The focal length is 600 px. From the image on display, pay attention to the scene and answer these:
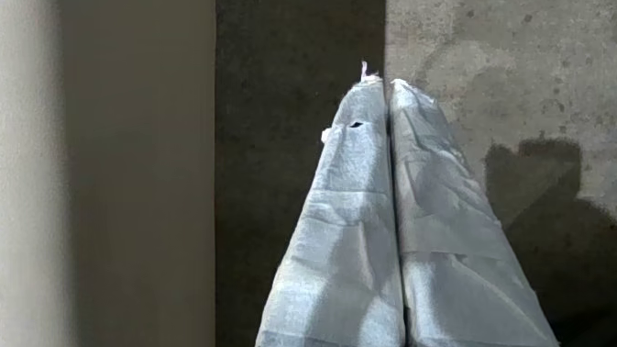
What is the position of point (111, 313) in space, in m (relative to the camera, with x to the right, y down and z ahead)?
(-0.064, 0.045, 0.199)

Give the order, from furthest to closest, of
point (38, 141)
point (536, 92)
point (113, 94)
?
point (536, 92) > point (113, 94) > point (38, 141)

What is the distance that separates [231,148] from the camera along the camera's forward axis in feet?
1.912

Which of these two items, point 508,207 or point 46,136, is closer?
point 46,136

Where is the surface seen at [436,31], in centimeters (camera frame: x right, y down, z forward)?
(12.0, -13.2, 54.8)

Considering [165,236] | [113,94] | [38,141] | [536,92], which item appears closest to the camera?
[38,141]

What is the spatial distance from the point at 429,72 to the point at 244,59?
176 mm

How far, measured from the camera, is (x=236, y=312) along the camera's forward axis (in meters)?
0.619

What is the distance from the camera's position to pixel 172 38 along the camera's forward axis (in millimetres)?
264

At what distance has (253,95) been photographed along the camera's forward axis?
1.874 feet

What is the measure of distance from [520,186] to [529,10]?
6.59 inches

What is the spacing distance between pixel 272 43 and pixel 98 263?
40.4 centimetres

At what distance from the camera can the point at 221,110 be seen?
22.71 inches

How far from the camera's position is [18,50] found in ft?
0.489

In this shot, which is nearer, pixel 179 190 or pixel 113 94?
pixel 113 94

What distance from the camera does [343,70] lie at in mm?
561

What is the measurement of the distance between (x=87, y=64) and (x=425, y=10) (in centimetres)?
42.8

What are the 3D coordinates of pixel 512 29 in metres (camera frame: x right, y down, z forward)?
(0.189, -0.133, 0.543)

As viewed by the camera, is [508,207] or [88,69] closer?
[88,69]

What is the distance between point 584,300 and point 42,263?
55.9cm

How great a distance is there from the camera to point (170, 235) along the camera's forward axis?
270mm

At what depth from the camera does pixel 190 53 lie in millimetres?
302

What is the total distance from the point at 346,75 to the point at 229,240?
0.652 ft
